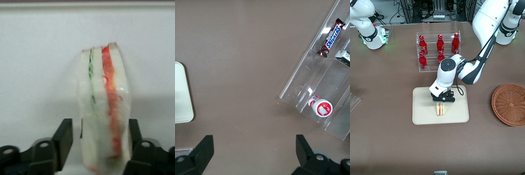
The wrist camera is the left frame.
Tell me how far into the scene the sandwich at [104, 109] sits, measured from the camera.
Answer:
It's about 16.3 centimetres away.
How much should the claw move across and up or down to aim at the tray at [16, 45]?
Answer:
Move 10.9 centimetres left and 6.7 centimetres up.
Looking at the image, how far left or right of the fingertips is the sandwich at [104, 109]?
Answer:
Close to 0.3 centimetres right.
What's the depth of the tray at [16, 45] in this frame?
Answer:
I'd estimate 23.3 centimetres.
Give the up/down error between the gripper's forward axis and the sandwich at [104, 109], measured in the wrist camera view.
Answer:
1.6 centimetres up in the wrist view.
